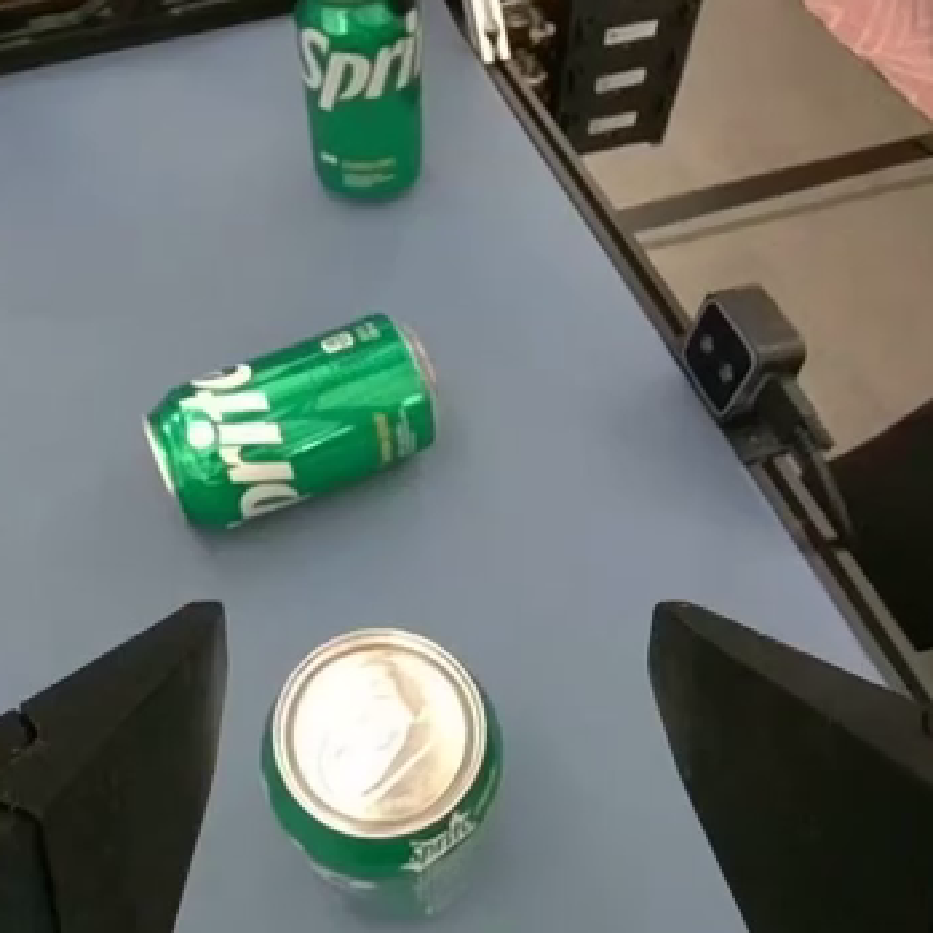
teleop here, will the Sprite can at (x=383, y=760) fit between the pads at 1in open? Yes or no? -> no
